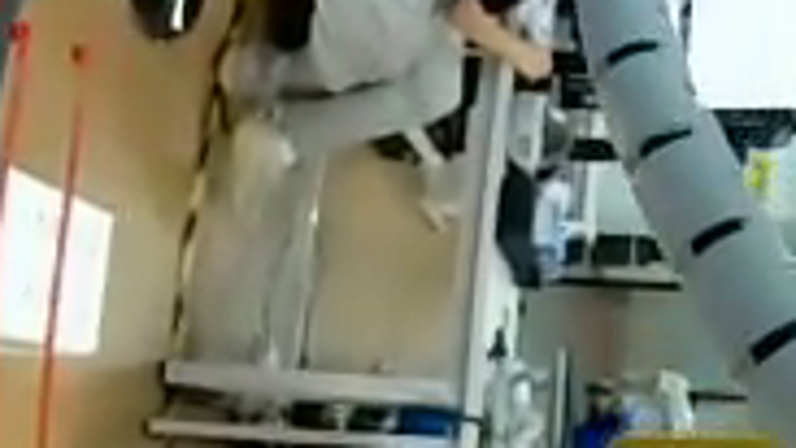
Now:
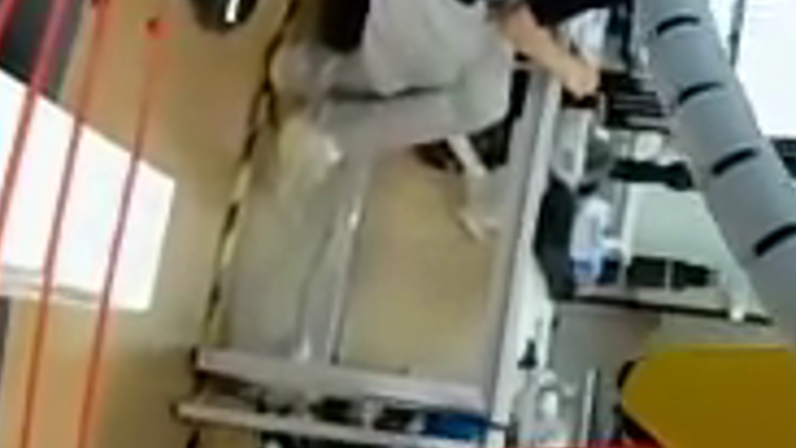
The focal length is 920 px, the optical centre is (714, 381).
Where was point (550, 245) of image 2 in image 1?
[512, 233]
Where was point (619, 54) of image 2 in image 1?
[569, 34]
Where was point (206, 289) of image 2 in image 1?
[169, 302]
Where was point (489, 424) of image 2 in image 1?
[462, 417]
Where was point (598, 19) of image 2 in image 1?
[546, 1]
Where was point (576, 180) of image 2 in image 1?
[534, 165]
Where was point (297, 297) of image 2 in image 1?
[262, 303]
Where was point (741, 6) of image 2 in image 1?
out of view
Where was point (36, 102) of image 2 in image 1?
out of view
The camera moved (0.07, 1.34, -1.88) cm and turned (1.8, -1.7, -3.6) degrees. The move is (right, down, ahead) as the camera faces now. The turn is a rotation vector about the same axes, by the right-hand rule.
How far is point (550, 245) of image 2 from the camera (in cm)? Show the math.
Same point in image 1: (512, 233)
Lens distortion: small
Without the rotation = (512, 233) rotated by (-1.8, 1.7, 3.6) degrees = (550, 252)
Parallax in y = 252 - 245 = 7 px, too small to triangulate
Depth ≈ 190.6 cm
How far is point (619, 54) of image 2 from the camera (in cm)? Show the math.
Same point in image 1: (569, 34)
Lens distortion: too large to triangulate
Depth ≈ 230.2 cm
